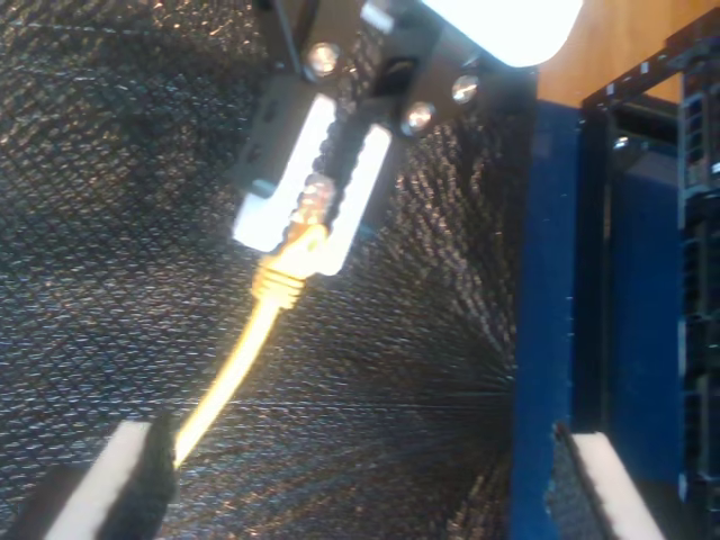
How far does the spot at pixel [602, 143] lie from the point of view of this shot, in millimetres? About 653 mm
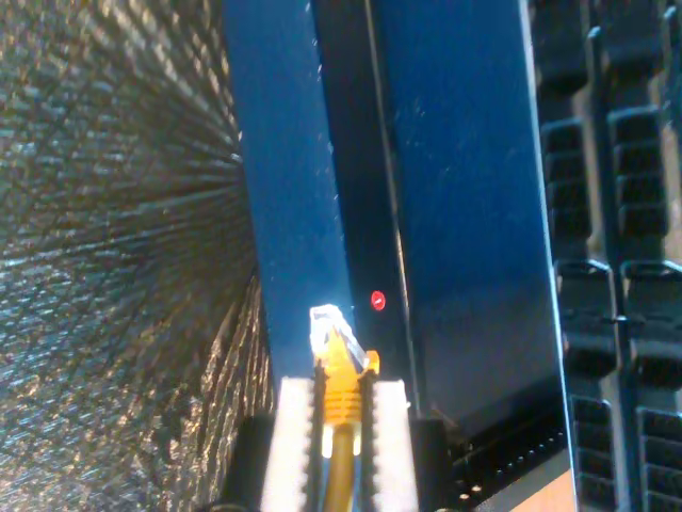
How far does the spot at pixel [627, 234] lie from the point of view of this shot, in millimetres? About 240 mm
